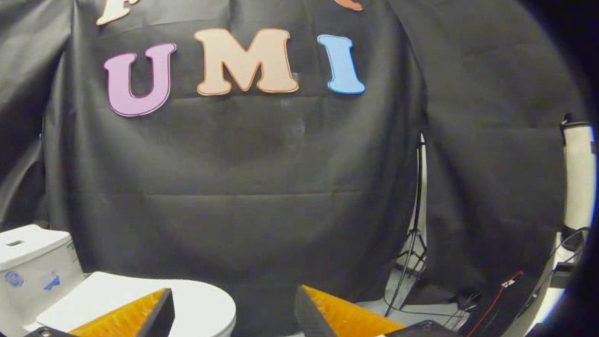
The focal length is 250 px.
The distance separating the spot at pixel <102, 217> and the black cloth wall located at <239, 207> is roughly 43.4 cm.
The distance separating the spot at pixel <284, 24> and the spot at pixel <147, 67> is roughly 50.7 cm.
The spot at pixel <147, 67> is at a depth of 59.2 cm.
